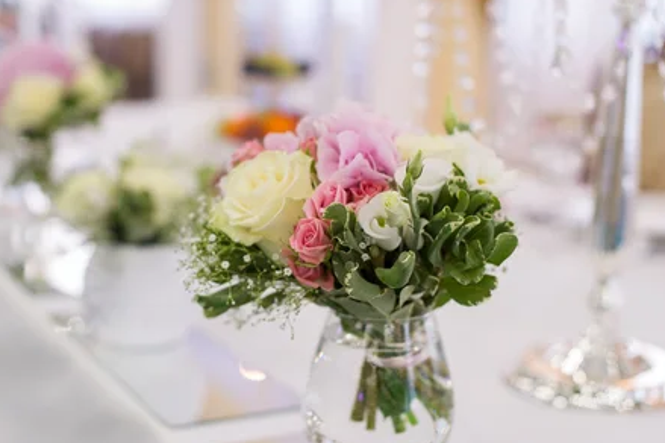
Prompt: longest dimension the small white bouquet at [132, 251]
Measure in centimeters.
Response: 14.7 cm.

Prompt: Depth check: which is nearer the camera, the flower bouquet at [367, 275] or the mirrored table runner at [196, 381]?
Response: The flower bouquet is in front.

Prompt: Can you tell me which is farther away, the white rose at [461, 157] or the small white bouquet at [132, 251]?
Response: The small white bouquet is further.

